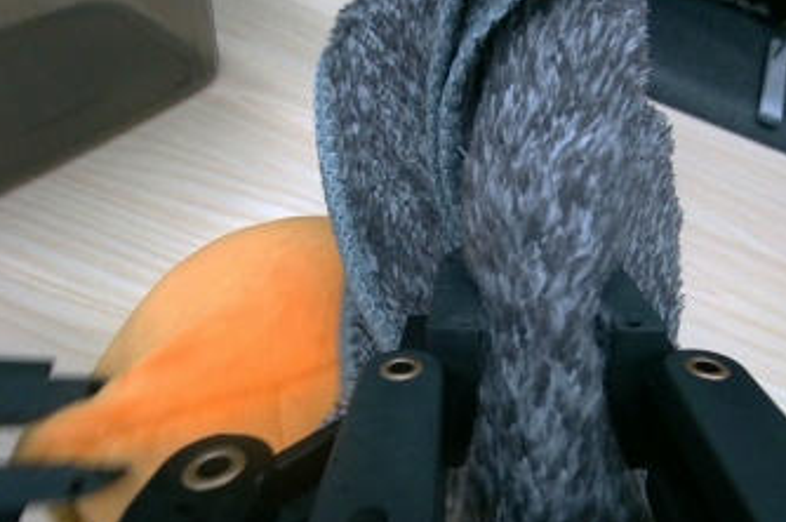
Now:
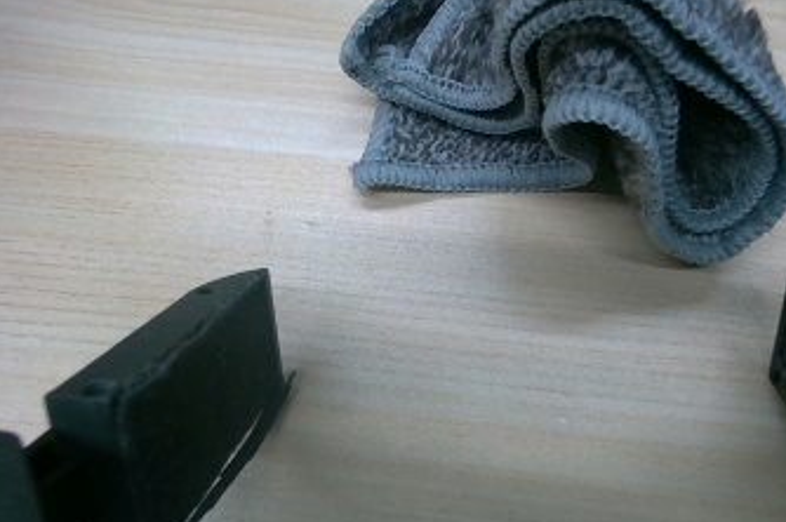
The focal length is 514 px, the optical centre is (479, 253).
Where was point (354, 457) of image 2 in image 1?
out of view
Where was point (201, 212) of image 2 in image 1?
out of view
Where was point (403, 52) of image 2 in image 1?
out of view
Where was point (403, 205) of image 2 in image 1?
out of view
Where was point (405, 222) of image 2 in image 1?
out of view
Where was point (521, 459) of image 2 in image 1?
out of view
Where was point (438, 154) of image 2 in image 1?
out of view
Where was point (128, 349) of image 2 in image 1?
on the gripper
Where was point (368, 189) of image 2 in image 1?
out of view
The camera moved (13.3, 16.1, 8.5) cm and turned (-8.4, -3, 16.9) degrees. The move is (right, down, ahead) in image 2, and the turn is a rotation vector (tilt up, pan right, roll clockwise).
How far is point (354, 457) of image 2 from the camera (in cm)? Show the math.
In image 1: out of view, so can't triangulate
Depth ≈ 9.1 cm
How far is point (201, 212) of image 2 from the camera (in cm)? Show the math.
In image 1: out of view, so can't triangulate
Depth ≈ 11.4 cm
